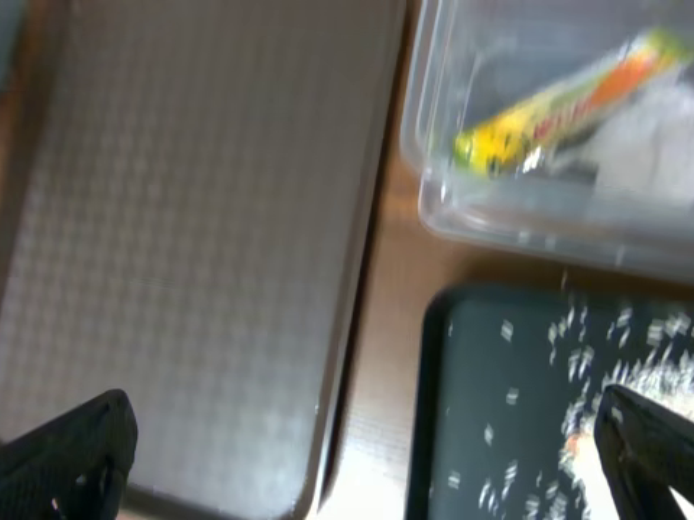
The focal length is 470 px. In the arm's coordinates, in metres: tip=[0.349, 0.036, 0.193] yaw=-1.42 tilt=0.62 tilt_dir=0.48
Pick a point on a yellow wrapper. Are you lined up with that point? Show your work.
Yellow wrapper: at (493, 146)
Going straight down, the gripper lands at: (430, 363)
Offset right in the picture ≈ 0.041 m
Offset up in the picture ≈ 0.123 m
Picture right, in the arm's axes = (cos(yaw), sin(yaw)) = (cos(-1.42), sin(-1.42)) = (0.150, -0.989)
Picture up, in the arm's axes = (-sin(yaw), cos(yaw)) = (0.989, 0.150)
Move = offset right × picture right + offset up × picture up = 0.041 × (0.150, -0.989) + 0.123 × (0.989, 0.150) = (0.128, -0.022) m
New position = tip + move = (0.349, 0.036) + (0.128, -0.022) = (0.477, 0.014) m
Length of the move = √(0.128² + (-0.022)²) = 0.130 m
Lined up (within 0.02 m)? 0.130 ≥ 0.02, so no
